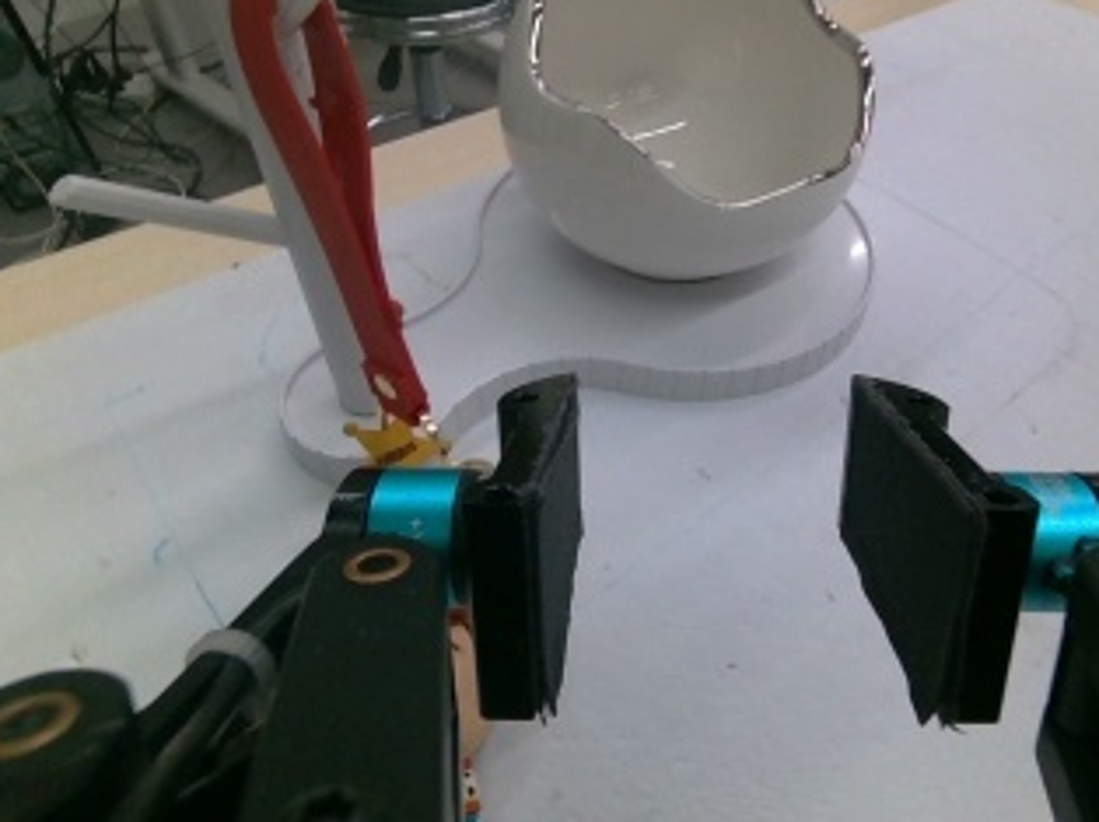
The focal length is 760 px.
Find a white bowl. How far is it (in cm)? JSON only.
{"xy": [687, 85], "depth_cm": 32.3}
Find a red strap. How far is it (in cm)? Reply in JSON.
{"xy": [327, 162], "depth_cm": 15.7}
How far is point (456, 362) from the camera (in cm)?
26.3
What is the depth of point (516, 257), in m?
0.304
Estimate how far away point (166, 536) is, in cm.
22.6
